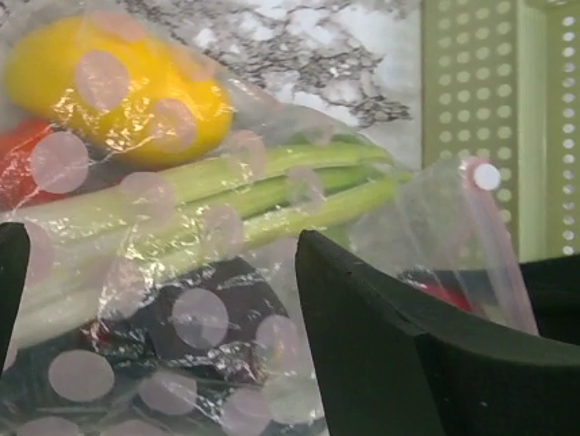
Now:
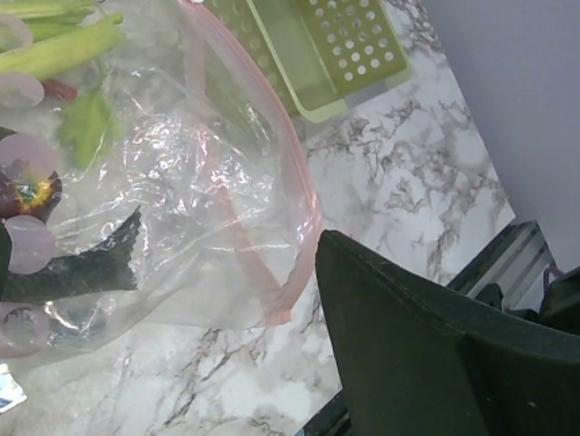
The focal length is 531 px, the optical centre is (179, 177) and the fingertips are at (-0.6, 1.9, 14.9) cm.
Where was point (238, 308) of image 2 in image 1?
out of view
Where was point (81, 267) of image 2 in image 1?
out of view
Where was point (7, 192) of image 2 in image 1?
[252, 370]
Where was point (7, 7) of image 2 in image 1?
[310, 156]
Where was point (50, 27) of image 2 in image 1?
[338, 178]
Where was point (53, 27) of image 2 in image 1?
[340, 178]
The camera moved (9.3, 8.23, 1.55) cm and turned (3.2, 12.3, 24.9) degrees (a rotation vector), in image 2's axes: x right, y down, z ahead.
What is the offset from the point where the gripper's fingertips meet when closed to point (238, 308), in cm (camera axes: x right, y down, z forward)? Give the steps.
Match in image 1: out of view, so can't triangulate
Depth ≈ 28.9 cm
Right of the camera = (x - centre x) · depth / focal length = (238 - 179) · 28.9 / 531 = 3.2 cm
Down from the camera = (y - centre y) · depth / focal length = (308 - 177) · 28.9 / 531 = 7.1 cm
Offset = (right, down, depth) - fingertips = (3.2, 7.1, 28.9) - (-0.6, 1.9, 14.9) = (3.8, 5.2, 14.0) cm
Between the fingers? no
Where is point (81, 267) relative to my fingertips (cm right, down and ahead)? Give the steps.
Match in image 1: out of view, so can't triangulate
Depth ≈ 24.3 cm
Right of the camera = (x - centre x) · depth / focal length = (81 - 179) · 24.3 / 531 = -4.5 cm
Down from the camera = (y - centre y) · depth / focal length = (267 - 177) · 24.3 / 531 = 4.1 cm
Offset = (right, down, depth) - fingertips = (-4.5, 4.1, 24.3) - (-0.6, 1.9, 14.9) = (-3.9, 2.2, 9.4) cm
Between the fingers? no
